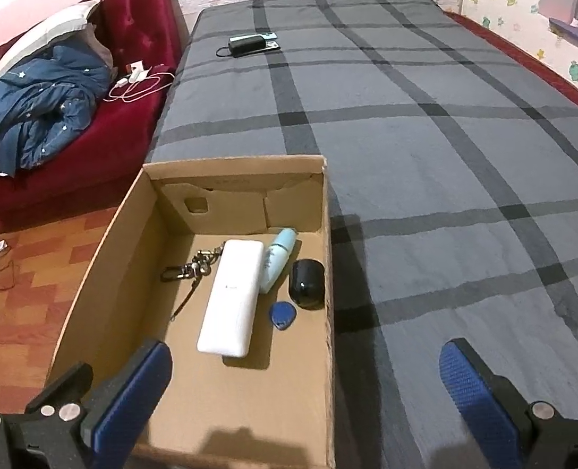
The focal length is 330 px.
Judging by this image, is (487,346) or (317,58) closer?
(487,346)

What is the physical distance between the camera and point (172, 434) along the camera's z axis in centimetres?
25.9

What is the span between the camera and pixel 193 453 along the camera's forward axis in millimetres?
247

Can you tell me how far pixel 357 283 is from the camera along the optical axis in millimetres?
359

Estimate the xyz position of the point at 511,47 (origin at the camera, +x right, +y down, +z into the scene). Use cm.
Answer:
(103.9, -91.3, 109.7)

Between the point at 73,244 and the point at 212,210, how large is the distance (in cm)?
121.2

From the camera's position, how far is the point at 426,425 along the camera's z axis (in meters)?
0.245

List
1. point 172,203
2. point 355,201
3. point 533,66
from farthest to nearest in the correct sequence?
point 533,66, point 355,201, point 172,203

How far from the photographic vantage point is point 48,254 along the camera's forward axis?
3.980ft

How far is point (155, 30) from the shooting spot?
1.302 metres

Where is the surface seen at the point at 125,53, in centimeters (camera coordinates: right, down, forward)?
(-84.0, -92.2, 132.5)

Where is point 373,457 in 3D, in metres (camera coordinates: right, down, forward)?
(0.071, 0.195, 0.232)

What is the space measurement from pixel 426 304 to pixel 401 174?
8.75 inches

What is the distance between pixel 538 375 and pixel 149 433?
41.3 cm

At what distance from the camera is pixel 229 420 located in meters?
0.268

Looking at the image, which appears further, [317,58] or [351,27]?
[351,27]

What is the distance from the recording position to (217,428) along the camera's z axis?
264 mm

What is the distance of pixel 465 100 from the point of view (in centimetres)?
64.1

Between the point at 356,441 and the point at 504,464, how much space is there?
0.740ft

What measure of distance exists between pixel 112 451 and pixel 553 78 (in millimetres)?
1552

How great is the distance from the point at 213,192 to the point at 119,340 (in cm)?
19.9

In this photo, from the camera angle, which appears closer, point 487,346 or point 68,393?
point 68,393

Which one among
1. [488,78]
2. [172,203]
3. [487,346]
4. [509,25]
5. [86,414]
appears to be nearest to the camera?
[86,414]
